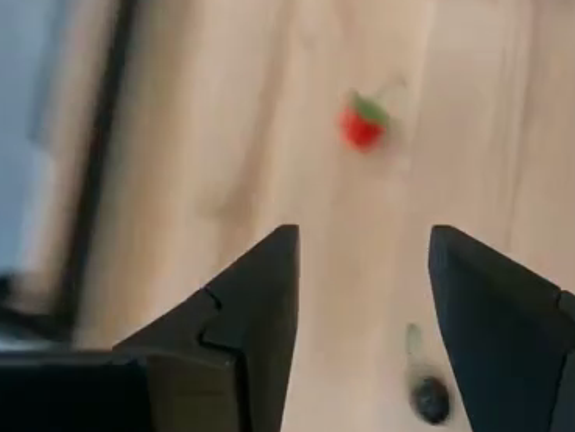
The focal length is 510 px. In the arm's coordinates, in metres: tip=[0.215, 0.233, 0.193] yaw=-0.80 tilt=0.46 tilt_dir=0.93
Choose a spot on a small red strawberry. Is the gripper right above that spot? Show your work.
Small red strawberry: at (363, 114)
Where the gripper would land: (371, 229)
Error right in the image: about -0.004 m
Error up in the image: about 0.069 m
Image right, in the arm's axes = (cos(yaw), sin(yaw)) = (cos(-0.80), sin(-0.80)) = (0.697, -0.717)
Image up, in the arm's axes = (-sin(yaw), cos(yaw)) = (0.717, 0.697)
Move = error right * image right + error up * image up = -0.004 * (0.697, -0.717) + 0.069 * (0.717, 0.697) = (0.047, 0.051) m
New position = tip + move = (0.215, 0.233) + (0.047, 0.051) = (0.262, 0.284) m
Length of the move = sqrt(0.047^2 + 0.051^2) = 0.069 m
Lined up (within 0.02 m)? 0.069 >= 0.02, so no
